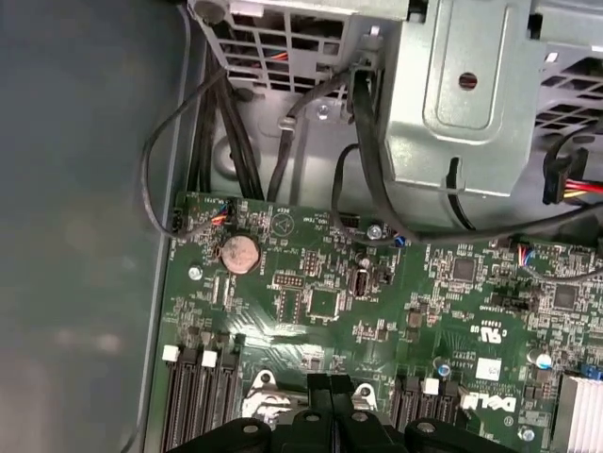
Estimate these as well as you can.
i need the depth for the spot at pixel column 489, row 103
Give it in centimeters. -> The depth is 12.2cm.
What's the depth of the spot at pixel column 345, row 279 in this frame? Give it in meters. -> I'd estimate 0.206m.
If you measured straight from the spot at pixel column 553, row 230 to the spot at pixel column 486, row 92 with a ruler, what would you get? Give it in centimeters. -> I'd say 13.4cm.
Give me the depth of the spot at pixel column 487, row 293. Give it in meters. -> The camera is 0.205m from the spot at pixel column 487, row 293.
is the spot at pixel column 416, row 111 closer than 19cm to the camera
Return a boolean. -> true
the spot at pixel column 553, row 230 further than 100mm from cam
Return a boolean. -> true
